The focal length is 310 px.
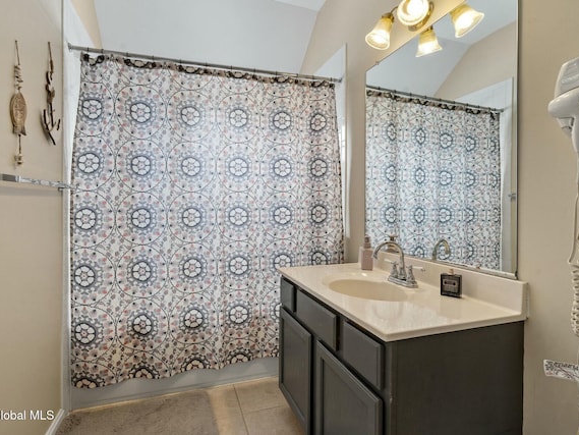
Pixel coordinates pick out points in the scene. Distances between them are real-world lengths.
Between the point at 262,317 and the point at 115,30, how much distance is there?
7.89 ft

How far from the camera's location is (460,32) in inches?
54.5

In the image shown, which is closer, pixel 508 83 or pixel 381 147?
pixel 508 83

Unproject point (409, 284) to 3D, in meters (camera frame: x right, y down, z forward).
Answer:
(0.57, 0.32, 1.48)

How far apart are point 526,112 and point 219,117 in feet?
5.20

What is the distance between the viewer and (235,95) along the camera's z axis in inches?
79.5

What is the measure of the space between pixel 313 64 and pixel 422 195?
166 centimetres

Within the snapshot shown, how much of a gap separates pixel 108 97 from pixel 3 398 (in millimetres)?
1545

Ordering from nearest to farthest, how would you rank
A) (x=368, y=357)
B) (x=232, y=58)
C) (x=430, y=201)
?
(x=368, y=357), (x=430, y=201), (x=232, y=58)

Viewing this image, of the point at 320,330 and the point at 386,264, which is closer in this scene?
the point at 320,330

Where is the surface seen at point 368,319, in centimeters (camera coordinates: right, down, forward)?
(27, 34, 105)

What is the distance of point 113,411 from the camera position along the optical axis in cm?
184

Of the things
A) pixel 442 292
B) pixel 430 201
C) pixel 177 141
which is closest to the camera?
pixel 442 292

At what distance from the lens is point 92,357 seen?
1.79m

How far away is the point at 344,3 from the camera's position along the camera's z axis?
222 centimetres

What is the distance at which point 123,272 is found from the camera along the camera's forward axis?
5.96ft

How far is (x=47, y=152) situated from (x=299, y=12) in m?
2.18

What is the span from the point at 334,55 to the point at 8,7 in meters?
1.92

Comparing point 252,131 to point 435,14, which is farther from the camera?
point 252,131

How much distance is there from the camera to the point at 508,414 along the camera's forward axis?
1100 mm

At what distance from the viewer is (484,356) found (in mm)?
1069

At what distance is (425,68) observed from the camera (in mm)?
1598

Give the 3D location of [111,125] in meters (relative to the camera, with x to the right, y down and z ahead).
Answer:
(-1.06, -0.54, 1.77)
